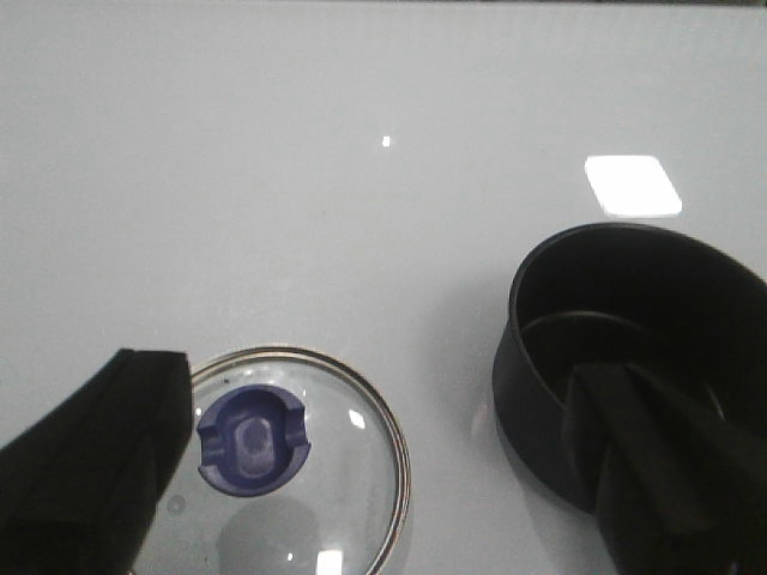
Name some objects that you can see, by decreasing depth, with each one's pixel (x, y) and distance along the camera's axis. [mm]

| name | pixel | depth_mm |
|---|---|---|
| glass lid | [294, 464] | 300 |
| black pot | [629, 374] | 101 |

